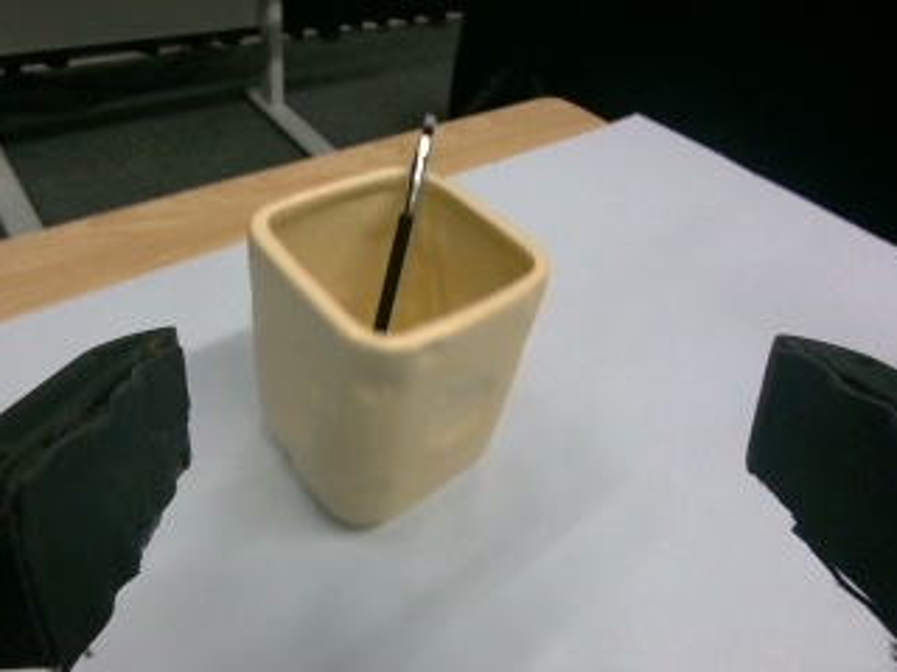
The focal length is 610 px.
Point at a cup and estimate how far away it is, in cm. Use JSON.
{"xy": [402, 379], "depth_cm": 17.8}
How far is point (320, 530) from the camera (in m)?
0.245
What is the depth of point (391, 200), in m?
0.243
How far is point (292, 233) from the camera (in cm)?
22.1
